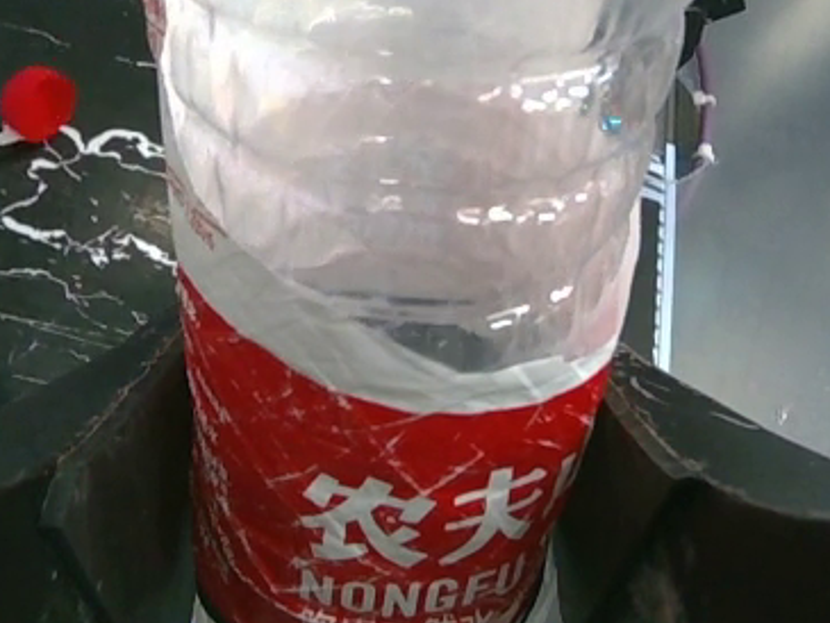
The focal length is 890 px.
how wide the red cap is?
3.1 centimetres
Which is nearer in depth, the red cap or the red label @ 371,535?
the red label
dist the red label @ 371,535 to the red cap @ 37,98?
35.2 centimetres
